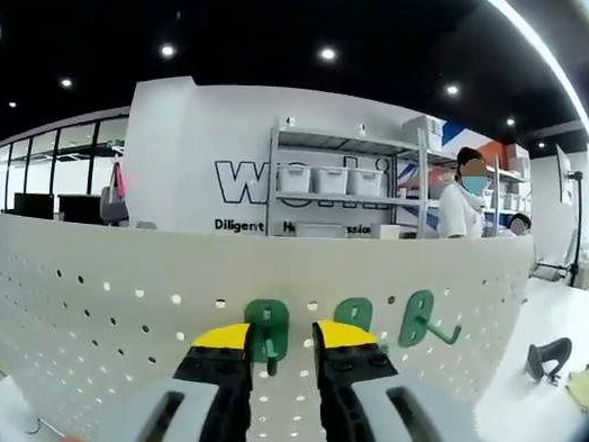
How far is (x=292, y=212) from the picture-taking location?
8.353ft

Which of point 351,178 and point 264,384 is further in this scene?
point 351,178

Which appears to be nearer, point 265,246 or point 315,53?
point 265,246

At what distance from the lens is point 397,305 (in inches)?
5.42

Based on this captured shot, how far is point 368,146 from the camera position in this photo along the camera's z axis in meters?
2.291

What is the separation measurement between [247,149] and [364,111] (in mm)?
1512

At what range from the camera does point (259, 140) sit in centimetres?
246.3

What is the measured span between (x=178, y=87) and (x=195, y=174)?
105.7 centimetres

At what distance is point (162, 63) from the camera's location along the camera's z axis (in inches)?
79.81

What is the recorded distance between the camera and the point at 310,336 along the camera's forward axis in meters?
0.131

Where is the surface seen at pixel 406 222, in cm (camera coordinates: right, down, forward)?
(139.0, 2.3, 272.4)

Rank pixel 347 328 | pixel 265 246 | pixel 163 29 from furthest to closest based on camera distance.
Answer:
pixel 163 29
pixel 265 246
pixel 347 328

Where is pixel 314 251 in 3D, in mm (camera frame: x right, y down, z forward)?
(11, 16, 127)

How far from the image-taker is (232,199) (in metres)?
2.457

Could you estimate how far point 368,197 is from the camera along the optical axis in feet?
6.694

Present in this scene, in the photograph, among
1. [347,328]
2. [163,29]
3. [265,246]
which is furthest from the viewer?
[163,29]

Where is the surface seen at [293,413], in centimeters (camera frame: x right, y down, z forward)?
(0.2, 14.4, 13.5)

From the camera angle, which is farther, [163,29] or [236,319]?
[163,29]

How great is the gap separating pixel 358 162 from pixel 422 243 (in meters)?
2.695

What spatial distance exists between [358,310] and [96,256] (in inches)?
6.54

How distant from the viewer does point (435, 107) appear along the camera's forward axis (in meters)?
2.736

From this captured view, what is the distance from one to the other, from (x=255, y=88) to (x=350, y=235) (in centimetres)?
200.4

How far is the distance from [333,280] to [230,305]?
5.9cm
